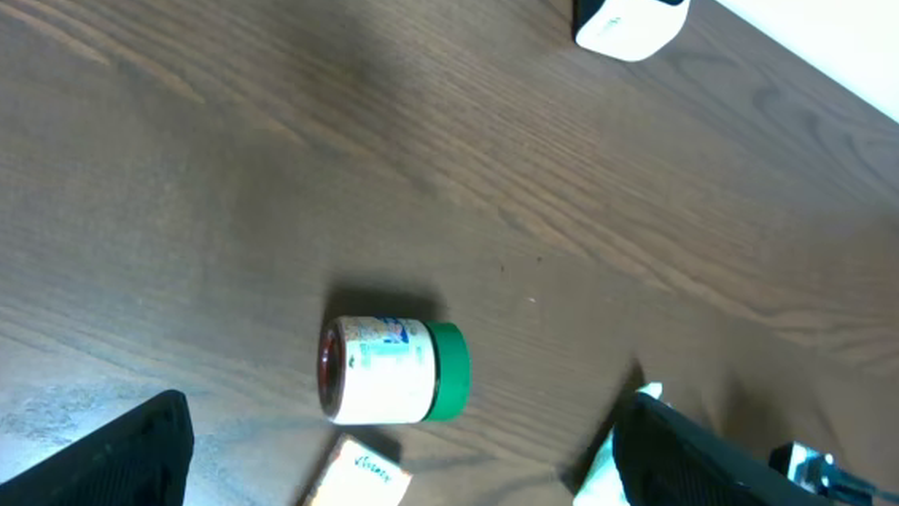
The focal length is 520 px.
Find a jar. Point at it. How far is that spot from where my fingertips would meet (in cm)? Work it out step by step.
Where the fingertips would meet: pixel (395, 420), depth ≈ 9.5 cm
Jar: pixel (393, 361), depth ≈ 30.9 cm
Forward = object depth − fingertip depth = 30.9 − 9.5 = 21.4 cm
Right of the fingertips ≈ -0.3 cm
Down from the fingertips ≈ 4.0 cm
Straight-line distance = √(forward² + right² + down²) = √(21.4² + (-0.3)² + 4.0²) = 21.8 cm
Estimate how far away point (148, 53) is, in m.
0.341
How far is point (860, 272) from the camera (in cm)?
62.1
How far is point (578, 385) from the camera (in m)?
0.441
